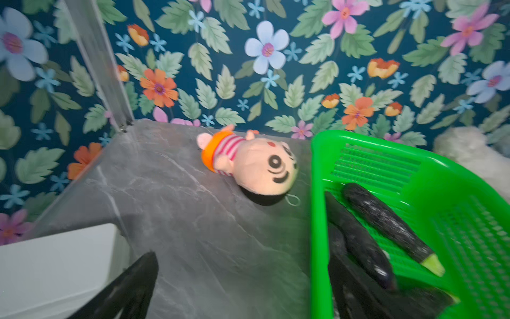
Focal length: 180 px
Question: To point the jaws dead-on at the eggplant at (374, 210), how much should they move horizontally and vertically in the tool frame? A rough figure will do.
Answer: The gripper should go 210 mm to the right and 112 mm down.

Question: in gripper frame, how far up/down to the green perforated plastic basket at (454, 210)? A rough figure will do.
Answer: Move 103 mm down.

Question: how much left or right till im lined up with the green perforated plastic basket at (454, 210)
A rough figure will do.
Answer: About 325 mm to the right.

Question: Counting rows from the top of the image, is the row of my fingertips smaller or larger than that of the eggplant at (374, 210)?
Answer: The row number is larger for the fingertips.

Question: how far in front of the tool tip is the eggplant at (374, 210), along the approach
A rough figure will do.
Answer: 162 mm from the fingertips.

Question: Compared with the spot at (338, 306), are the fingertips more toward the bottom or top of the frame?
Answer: The fingertips are nearer the top of the frame than the spot at (338, 306).

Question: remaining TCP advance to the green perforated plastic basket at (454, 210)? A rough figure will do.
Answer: 152 mm along the approach axis.

